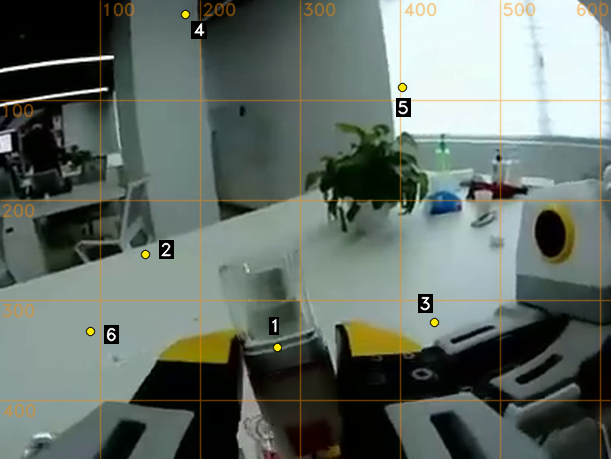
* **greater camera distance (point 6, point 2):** point 2
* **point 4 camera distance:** 250.1 cm
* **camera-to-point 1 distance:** 11.1 cm
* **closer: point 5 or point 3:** point 3
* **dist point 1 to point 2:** 106.9 cm
